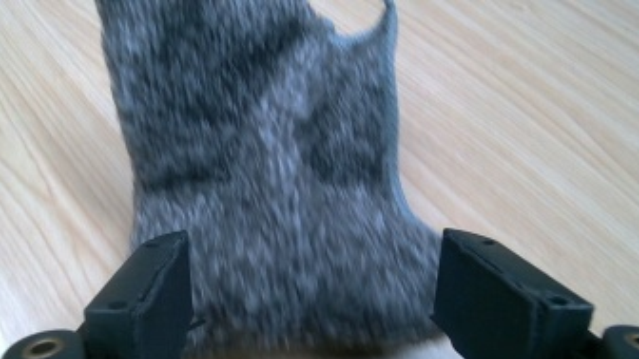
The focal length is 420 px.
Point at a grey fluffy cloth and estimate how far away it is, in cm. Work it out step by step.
Position in the image: (255, 95)
Opposite edges: (135, 188), (397, 151)
Apparent size = sqrt((397 - 135)**2 + (188 - 151)**2) = 265 px
Actual size ~ 9.6 cm
Distance = focal length * actual size / apparent size = 420 * 9.6 / 265 = 15.2 cm
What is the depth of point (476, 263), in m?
0.081
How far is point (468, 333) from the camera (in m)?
0.085
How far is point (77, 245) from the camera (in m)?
0.156
